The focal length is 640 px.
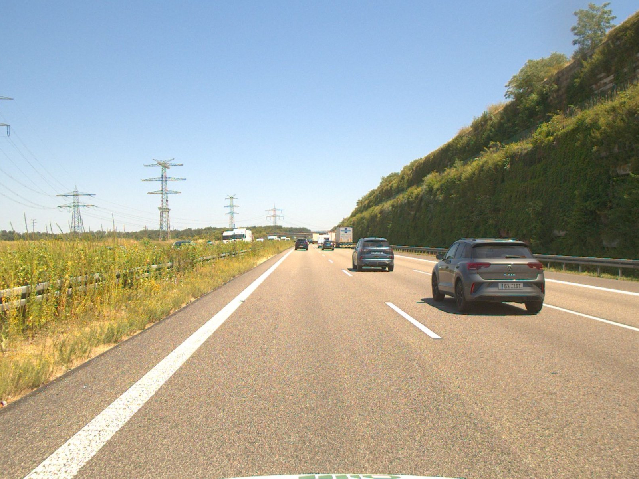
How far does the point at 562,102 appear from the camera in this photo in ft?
192

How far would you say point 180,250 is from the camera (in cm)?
2238

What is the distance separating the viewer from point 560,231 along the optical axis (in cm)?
4153

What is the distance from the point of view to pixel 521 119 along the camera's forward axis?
67.1 meters

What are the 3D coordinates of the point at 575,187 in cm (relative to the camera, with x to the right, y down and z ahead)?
(1580, -310, 3987)

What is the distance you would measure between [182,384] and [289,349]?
2.39 meters

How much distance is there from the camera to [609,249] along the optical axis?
33820 mm

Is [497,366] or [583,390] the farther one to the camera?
[497,366]

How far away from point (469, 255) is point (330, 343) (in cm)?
541

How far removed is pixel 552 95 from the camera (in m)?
61.0

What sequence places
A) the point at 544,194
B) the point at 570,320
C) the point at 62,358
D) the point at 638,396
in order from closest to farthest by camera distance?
1. the point at 638,396
2. the point at 62,358
3. the point at 570,320
4. the point at 544,194

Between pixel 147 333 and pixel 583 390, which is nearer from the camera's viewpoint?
pixel 583 390

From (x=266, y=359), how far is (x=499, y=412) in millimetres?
3450

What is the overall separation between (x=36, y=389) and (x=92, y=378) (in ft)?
1.97

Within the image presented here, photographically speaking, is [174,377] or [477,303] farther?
[477,303]

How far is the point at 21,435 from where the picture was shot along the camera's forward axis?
16.6ft

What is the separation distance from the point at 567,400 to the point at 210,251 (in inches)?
931

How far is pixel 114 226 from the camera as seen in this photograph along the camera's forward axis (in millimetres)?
14217

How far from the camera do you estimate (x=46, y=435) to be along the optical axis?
4946mm

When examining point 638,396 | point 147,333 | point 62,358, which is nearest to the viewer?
point 638,396

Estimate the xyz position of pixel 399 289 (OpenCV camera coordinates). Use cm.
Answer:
(245, 148, 1988)

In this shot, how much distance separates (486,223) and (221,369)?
52.3m

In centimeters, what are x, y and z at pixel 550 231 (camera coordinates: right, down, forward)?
(1528, -51, 4277)
